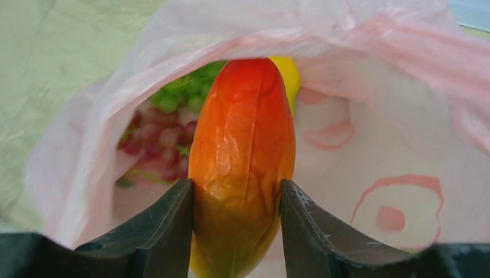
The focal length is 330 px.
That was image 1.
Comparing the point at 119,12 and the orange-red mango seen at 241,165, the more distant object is the point at 119,12.
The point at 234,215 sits 0.13 meters from the camera.
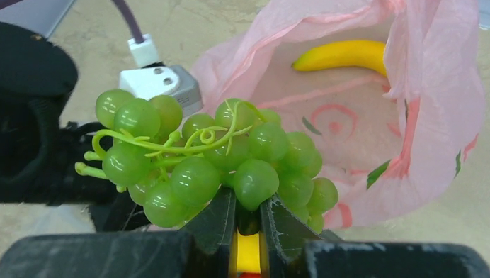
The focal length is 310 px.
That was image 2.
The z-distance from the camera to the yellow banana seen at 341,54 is 0.43 meters.
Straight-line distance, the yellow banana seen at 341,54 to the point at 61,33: 0.54 meters.
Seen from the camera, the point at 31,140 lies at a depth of 0.18 meters.
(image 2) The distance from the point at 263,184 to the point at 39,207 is 0.53 meters.
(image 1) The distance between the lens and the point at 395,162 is 0.34 meters.
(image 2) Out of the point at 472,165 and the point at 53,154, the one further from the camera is the point at 472,165.
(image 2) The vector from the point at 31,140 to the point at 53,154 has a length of 0.02 meters.
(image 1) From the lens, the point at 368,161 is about 0.34 meters away.
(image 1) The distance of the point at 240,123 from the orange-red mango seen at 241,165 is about 0.02 meters.
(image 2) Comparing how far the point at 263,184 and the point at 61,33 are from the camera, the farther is the point at 61,33.
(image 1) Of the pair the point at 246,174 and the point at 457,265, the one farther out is the point at 246,174.
